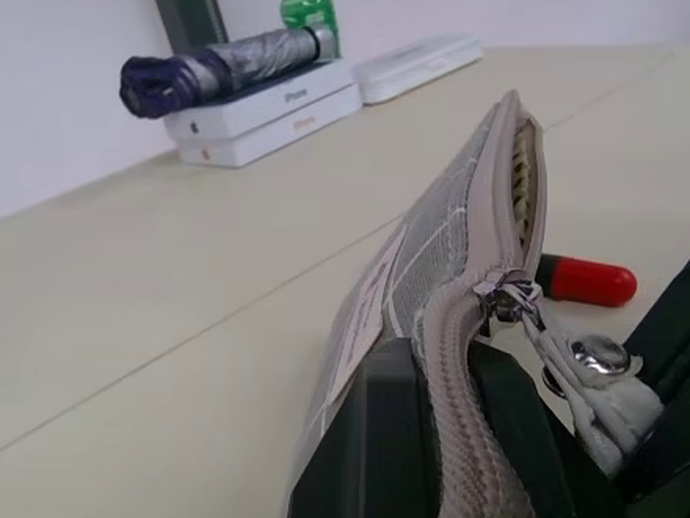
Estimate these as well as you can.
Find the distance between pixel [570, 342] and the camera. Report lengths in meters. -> 0.084 meters
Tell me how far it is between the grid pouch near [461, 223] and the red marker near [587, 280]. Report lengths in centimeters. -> 16.2 centimeters
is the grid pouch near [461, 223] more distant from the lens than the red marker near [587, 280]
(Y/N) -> N
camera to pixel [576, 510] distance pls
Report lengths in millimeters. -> 58 millimeters
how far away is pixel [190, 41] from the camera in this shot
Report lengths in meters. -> 0.848 meters
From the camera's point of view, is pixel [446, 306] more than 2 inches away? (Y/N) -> Y
